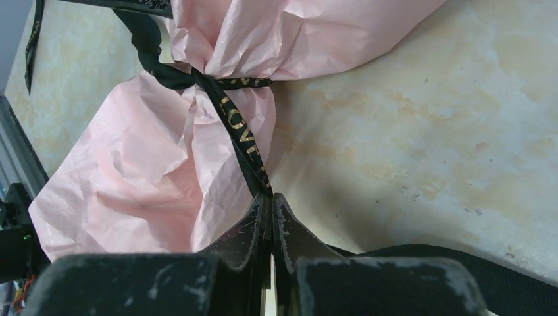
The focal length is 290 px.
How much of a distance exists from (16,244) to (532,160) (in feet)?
1.597

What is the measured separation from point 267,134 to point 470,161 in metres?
0.104

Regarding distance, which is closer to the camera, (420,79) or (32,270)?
(420,79)

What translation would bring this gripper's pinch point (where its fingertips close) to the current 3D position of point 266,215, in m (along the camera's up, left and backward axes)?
(-0.001, 0.001, 0.039)

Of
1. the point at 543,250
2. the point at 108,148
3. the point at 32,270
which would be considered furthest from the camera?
the point at 32,270

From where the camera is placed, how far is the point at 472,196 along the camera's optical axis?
0.138 m

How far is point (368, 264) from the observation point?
33 mm

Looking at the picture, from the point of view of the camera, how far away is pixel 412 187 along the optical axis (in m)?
0.151

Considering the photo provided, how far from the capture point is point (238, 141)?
135 mm

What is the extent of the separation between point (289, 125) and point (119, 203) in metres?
0.117

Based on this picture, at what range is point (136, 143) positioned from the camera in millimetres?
167

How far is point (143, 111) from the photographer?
16.5 centimetres

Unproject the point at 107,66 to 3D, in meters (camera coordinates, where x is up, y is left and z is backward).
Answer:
(0.100, 0.183, -0.300)

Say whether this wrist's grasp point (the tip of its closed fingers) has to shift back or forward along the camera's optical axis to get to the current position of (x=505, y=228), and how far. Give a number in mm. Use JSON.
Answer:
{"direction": "back", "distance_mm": 18}

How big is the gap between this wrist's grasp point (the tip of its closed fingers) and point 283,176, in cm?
4.3

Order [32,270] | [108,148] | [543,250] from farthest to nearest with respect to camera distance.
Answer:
[32,270] → [108,148] → [543,250]

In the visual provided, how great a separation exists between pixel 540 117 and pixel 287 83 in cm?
13.3

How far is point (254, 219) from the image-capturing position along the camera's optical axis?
103 millimetres

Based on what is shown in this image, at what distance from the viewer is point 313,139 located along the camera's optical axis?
18.1cm

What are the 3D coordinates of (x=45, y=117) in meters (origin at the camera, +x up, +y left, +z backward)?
(0.056, 0.309, -0.371)

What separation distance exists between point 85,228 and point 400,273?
7.98 inches

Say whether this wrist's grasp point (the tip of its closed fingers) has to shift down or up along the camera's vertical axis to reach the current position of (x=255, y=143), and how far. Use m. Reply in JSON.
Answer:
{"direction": "up", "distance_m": 0.029}

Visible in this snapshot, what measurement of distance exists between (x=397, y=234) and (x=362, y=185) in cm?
3.2

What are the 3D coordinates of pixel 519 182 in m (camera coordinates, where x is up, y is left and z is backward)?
(-0.010, -0.110, -0.129)

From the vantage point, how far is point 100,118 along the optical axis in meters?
0.180

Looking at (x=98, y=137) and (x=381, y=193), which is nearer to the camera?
(x=381, y=193)

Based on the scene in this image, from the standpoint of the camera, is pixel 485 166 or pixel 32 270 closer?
pixel 485 166
